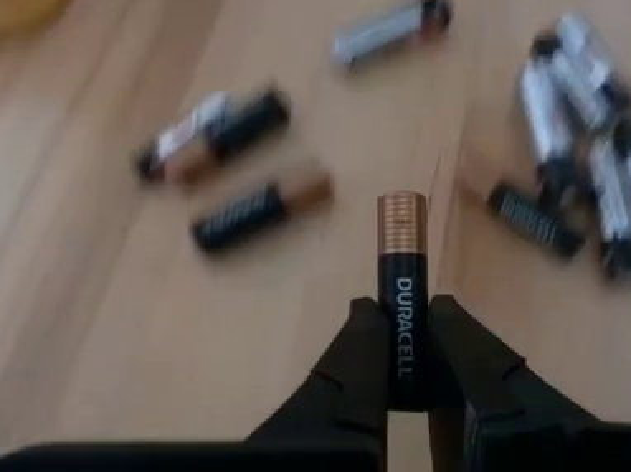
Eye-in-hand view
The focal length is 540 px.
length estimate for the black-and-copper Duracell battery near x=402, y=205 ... 4.1 cm
